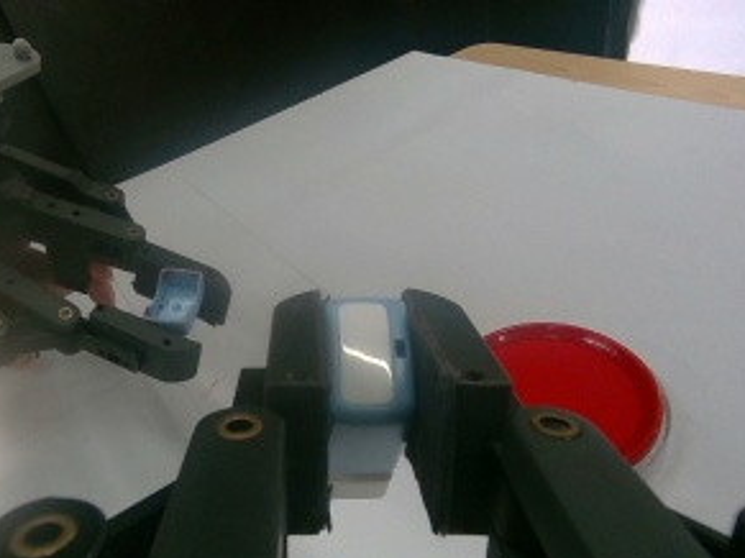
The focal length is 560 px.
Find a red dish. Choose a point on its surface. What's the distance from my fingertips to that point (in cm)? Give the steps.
Where the fingertips would meet: at (358, 338), depth ≈ 11.2 cm
Red dish: at (577, 372), depth ≈ 21.6 cm
Forward = object depth - fingertip depth = 21.6 - 11.2 = 10.4 cm
Right of the fingertips ≈ 9.4 cm
Down from the fingertips ≈ 1.9 cm
Distance = √(forward² + right² + down²) = √(10.4² + 9.4² + 1.9²) = 14.1 cm
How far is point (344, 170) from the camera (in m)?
0.417
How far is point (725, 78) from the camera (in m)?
0.438
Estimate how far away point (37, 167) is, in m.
0.223
